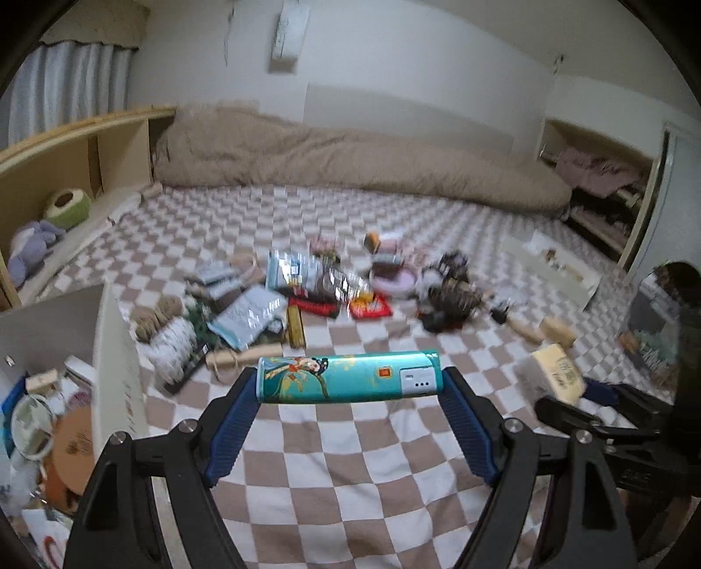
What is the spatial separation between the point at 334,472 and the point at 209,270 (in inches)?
14.85

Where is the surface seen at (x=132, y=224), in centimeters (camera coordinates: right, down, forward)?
(-55.2, -19.5, 50.8)

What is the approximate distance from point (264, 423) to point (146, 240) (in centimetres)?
50.0

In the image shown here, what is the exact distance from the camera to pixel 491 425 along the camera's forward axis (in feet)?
0.235

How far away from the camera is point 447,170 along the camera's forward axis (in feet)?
2.984

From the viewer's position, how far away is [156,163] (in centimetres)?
69.0

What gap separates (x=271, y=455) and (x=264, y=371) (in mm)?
169

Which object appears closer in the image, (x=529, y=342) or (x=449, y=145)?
(x=529, y=342)

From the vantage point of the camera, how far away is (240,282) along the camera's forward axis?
400mm

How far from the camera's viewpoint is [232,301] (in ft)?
1.199

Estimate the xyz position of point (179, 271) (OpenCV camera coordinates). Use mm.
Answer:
(-311, -54, 426)

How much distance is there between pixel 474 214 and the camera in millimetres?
907

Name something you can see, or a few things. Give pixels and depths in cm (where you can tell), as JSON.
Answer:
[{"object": "wooden shelf", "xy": [79, 144]}, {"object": "white container", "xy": [118, 363]}, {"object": "long teal case", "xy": [342, 378], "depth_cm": 10.6}, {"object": "tissue pack", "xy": [559, 378], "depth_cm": 13.9}, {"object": "beige duvet", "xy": [351, 162], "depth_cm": 88.9}, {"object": "checkered bed", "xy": [351, 504], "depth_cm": 19.1}]

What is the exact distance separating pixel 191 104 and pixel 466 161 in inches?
46.44

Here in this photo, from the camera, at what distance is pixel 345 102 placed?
0.961 meters

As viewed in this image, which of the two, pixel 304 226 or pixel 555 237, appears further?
pixel 555 237

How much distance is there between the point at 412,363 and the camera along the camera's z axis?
0.110 m

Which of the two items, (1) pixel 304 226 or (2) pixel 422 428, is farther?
(1) pixel 304 226
